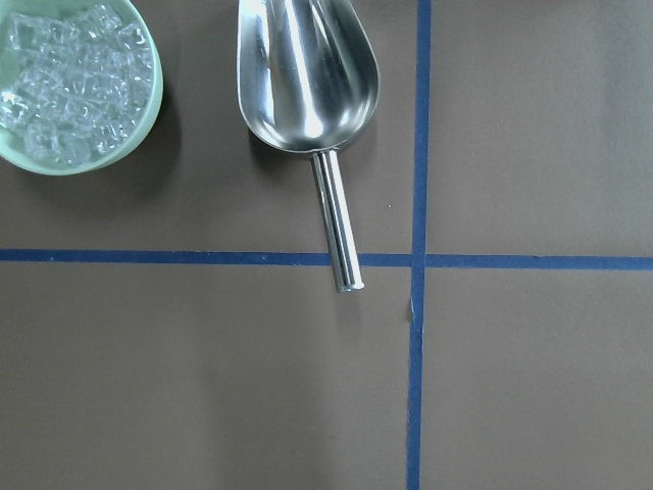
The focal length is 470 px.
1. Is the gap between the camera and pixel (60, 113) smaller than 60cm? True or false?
true
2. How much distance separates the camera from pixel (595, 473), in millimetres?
About 355mm from the camera.
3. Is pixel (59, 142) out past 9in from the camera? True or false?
true
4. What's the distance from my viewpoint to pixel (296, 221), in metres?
0.362m.
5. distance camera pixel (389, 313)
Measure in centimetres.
Its depth is about 36.0cm.
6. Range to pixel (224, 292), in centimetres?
36.7cm or so.
